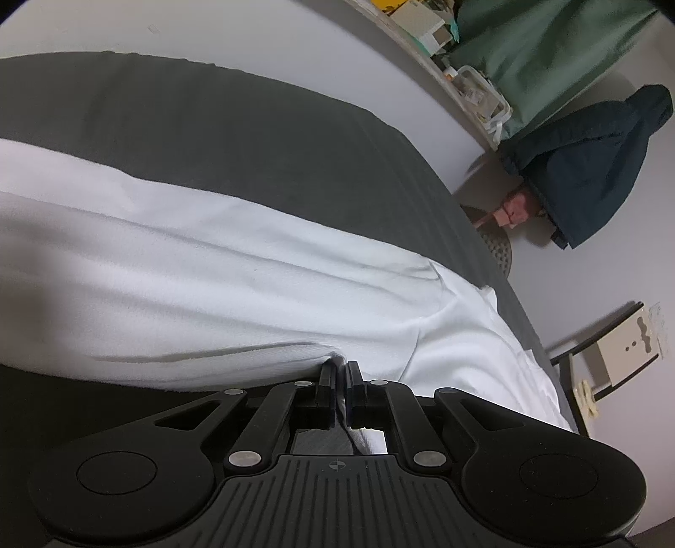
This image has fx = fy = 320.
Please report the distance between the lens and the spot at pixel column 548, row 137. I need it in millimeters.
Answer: 895
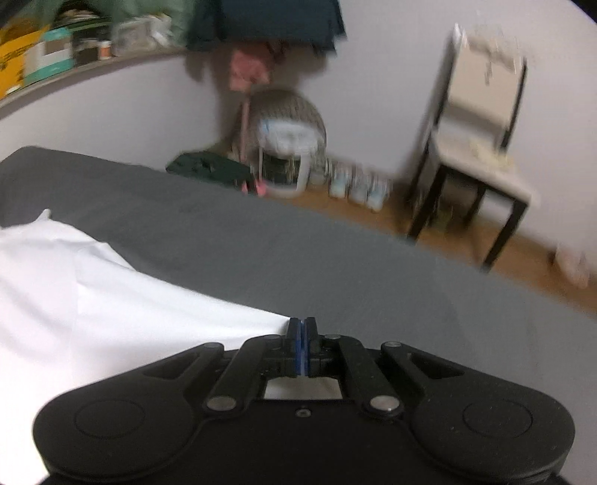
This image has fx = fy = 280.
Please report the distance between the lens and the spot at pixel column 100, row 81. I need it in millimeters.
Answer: 559
